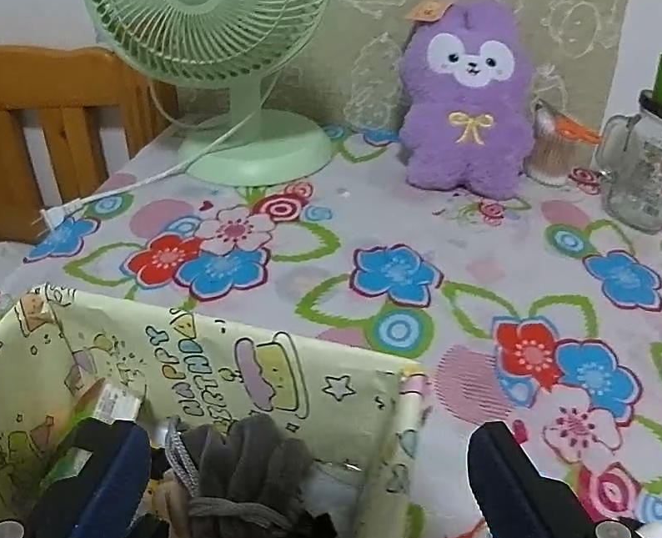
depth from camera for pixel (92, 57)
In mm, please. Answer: 601 millimeters
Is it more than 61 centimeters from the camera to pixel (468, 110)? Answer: no
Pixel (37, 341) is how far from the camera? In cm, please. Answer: 22.7 centimeters
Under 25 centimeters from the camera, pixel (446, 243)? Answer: no
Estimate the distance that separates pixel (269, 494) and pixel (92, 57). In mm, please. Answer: 637 millimeters
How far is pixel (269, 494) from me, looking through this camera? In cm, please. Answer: 17.9 centimeters
